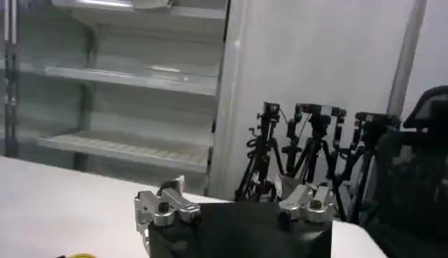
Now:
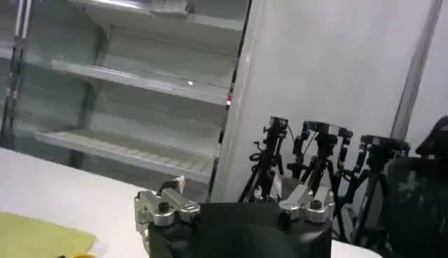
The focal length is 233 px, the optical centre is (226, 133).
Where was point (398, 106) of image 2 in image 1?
[393, 80]
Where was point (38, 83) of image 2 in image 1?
[33, 90]
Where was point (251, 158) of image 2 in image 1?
[248, 144]
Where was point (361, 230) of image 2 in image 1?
[358, 206]
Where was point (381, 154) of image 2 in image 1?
[374, 130]
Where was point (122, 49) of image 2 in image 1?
[113, 48]
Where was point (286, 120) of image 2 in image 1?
[277, 105]
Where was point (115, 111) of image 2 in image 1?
[113, 109]
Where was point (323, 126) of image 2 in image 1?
[316, 107]
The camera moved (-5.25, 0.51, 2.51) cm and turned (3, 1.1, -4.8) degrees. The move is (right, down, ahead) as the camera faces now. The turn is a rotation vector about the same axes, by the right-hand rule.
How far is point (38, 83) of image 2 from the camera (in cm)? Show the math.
Match in image 1: (33, 90)
Lens distortion: small
With the camera's turn undone = (33, 90) rotated by (-3, -1.1, 4.8) degrees = (31, 86)
Shift in x = 31 - 38 = -7 px, too small to triangulate
Estimated depth ≈ 112.3 cm
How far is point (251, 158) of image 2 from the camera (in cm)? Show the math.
Match in image 1: (248, 144)
Lens distortion: small
With the camera's turn undone = (248, 144) rotated by (-3, -1.1, 4.8) degrees = (242, 158)
Shift in x = 242 - 251 = -9 px, too small to triangulate
Estimated depth ≈ 135.1 cm
